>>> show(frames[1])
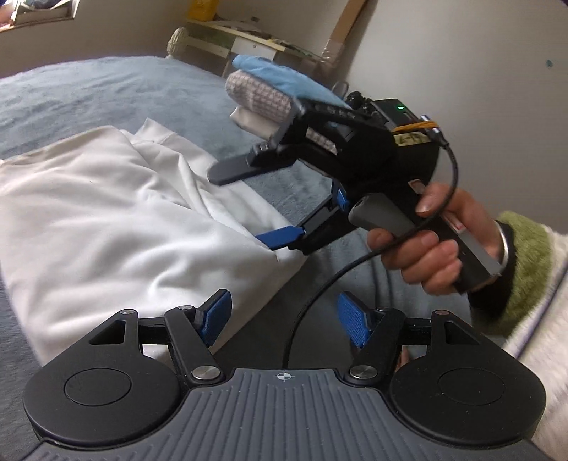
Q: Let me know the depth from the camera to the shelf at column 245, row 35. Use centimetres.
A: 106.5
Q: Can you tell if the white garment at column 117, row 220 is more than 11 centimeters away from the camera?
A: yes
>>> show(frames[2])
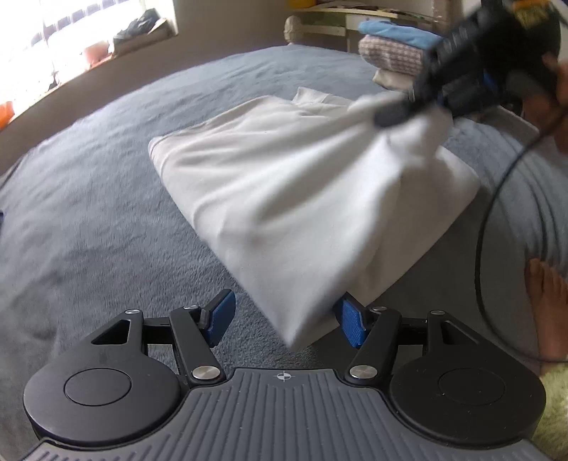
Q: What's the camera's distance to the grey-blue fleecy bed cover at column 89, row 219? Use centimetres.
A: 23.9
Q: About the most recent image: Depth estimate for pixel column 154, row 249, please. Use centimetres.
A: 20.0
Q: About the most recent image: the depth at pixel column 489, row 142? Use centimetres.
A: 29.7
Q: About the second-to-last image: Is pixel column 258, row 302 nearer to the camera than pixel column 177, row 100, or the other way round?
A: pixel column 258, row 302
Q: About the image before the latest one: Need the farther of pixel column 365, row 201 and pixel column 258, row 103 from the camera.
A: pixel column 258, row 103
